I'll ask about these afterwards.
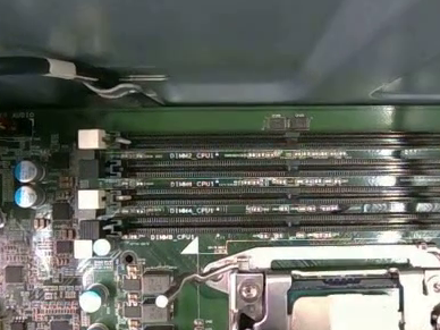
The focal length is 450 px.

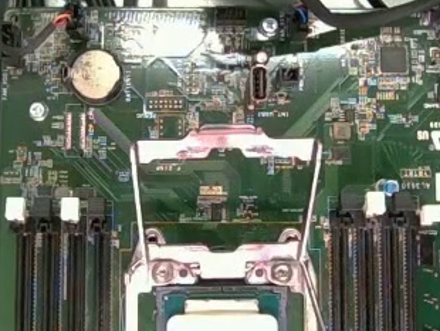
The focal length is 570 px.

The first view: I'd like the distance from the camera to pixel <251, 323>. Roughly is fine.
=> Approx. 0.16 meters.
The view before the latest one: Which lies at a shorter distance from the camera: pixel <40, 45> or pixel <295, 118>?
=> Pixel <40, 45>.
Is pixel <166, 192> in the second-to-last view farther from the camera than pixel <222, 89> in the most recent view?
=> No.
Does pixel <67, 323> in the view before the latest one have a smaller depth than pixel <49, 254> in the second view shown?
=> Yes.
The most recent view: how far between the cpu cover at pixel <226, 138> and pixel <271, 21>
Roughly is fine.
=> Approx. 0.08 meters.
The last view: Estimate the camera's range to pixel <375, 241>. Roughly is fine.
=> Approx. 0.23 meters.
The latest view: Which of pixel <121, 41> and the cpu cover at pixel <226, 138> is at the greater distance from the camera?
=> Pixel <121, 41>.
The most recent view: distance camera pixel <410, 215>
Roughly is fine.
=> Approx. 0.22 meters.
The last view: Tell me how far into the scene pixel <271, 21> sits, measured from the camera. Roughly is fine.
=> Approx. 0.23 meters.
